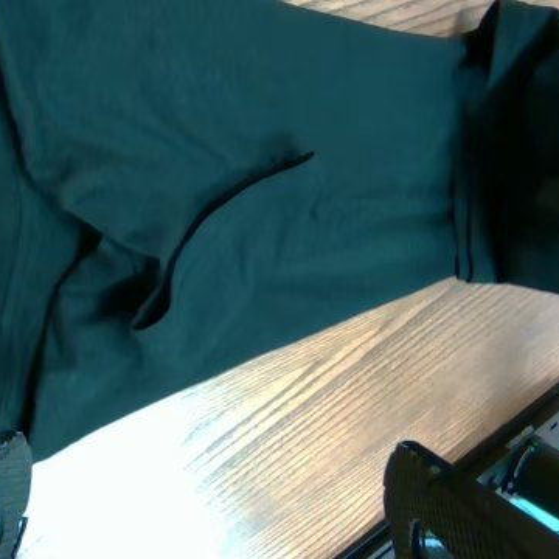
### Along the gripper's own up/down axis, how far is the dark fabric at (256, 162) from the gripper's pointing line, in cm? Just the number. Count up as positive.
0.3

### what's the side-to-side gap from the fingers to the dark fabric at (256, 162)
Report lengths in cm. Just the number. Positive means right.
2.7

### Measured only along the gripper's pointing direction, how far away from the fingertips is the dark fabric at (256, 162), in cm? Just the number.
23.0

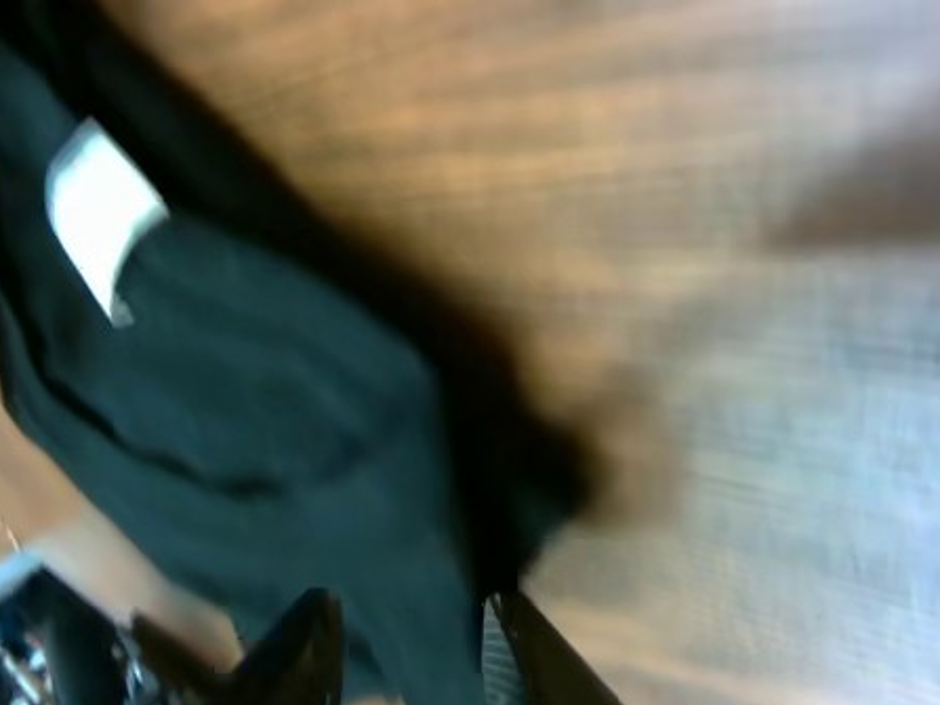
### Along the gripper's own up/down axis, how far is the white label at (106, 207) from the gripper's pointing line, in cm? Just the number. Count up as positive.
4.1

### what's the side-to-side gap from the fingers to the dark fabric at (293, 459)
Report lengths in cm. Just the number. Use signs: + is right.
-2.8

### Measured only along the gripper's pointing direction, how far away from the fingertips is the dark fabric at (293, 459), in cm? Just the number.
6.7

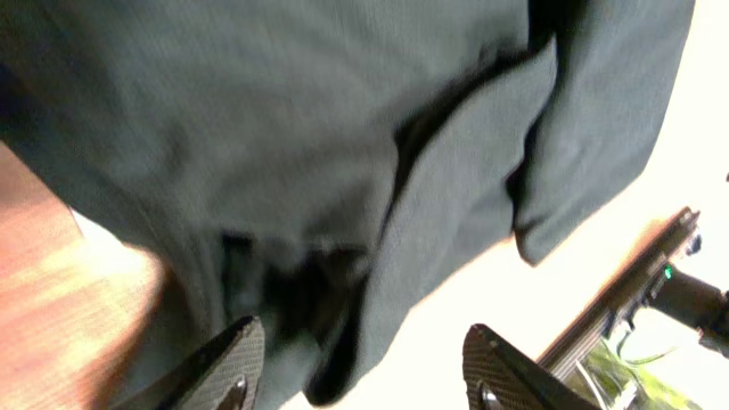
### Along the gripper's own up/down axis, how far is the black cloth at (312, 142) from the gripper's pointing line, in cm? Just the number. Use signs: + is up.
4.1

### what's the side-to-side gap from the fingers to the black cloth at (312, 142)
Report lengths in cm. Just the number. Use signs: + is right.
-1.5

### Measured only along the gripper's pointing direction, how far away from the fingertips is the black cloth at (312, 142), in cm? Just the number.
3.6

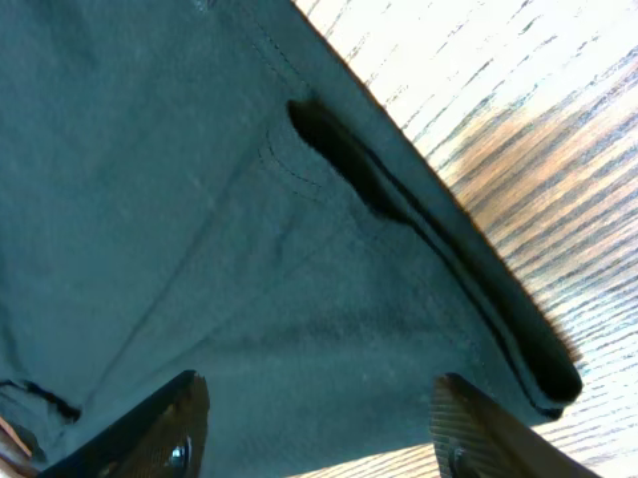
### what's the side-to-side gap from the fingers to the dark fabric at (142, 243)
Report lengths in cm. Just the number. Positive means right.
-8.9

### Measured only along the gripper's pointing direction, how far away from the fingertips is the dark fabric at (142, 243), in cm? Just the number.
12.3

